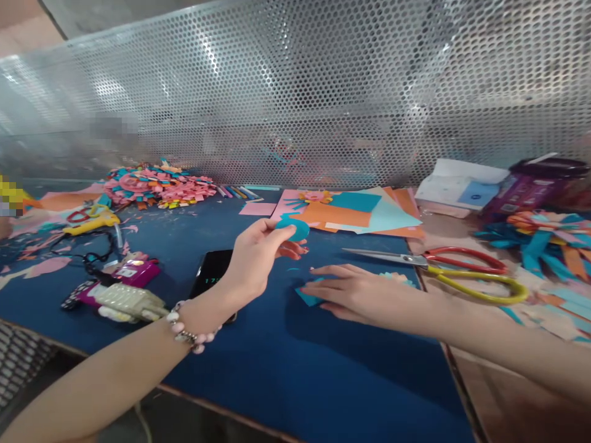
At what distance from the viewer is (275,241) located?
0.197m

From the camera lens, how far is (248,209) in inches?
20.30

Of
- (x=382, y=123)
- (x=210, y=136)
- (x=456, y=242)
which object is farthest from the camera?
(x=210, y=136)

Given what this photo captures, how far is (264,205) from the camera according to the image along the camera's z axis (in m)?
0.531

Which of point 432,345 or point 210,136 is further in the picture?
point 210,136

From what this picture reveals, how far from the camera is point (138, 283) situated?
0.276 metres

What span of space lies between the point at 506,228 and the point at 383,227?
0.687ft

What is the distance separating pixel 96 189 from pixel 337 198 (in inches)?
37.95

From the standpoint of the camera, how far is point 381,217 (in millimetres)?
448

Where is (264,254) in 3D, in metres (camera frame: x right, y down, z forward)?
(-0.031, 0.043, 0.190)

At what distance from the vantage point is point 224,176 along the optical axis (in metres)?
0.748

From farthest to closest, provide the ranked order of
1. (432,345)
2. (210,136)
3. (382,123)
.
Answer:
(210,136) > (382,123) > (432,345)

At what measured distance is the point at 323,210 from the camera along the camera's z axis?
19.04 inches

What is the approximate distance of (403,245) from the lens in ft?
1.248

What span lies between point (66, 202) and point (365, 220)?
97.5 cm

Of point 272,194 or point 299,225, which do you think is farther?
point 272,194

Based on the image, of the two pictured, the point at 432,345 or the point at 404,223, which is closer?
the point at 432,345

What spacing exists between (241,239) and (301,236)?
2.68 inches

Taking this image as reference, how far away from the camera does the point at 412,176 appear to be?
0.541 metres

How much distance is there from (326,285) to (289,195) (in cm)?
37.6

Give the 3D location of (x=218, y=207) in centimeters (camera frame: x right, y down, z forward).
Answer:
(-22.1, -5.3, 53.6)

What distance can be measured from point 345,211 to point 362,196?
10.4cm

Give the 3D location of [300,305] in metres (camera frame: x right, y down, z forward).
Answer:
(0.006, 0.152, 0.266)
